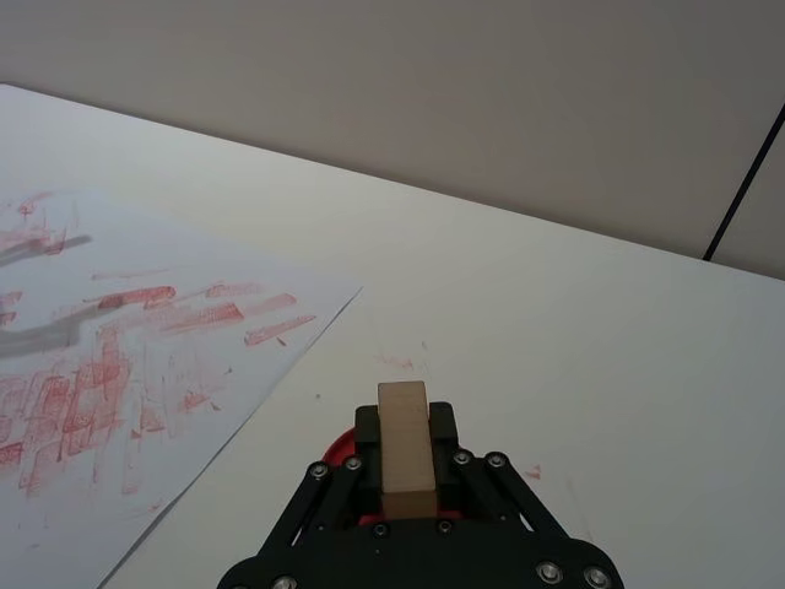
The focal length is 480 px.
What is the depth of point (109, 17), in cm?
47.2
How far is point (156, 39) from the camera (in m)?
0.463
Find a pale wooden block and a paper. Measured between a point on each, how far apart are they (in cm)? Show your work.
Pale wooden block: at (405, 453), depth: about 15.0 cm
Paper: at (112, 369), depth: about 24.7 cm
Difference across the image: about 15.0 cm
Depth difference = 24.7 - 15.0 = 9.7 cm
Straight-line distance = sqrt(difference across the image^2 + depth difference^2) = sqrt(15.0^2 + 9.7^2) = 17.9 cm
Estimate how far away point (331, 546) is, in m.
0.104
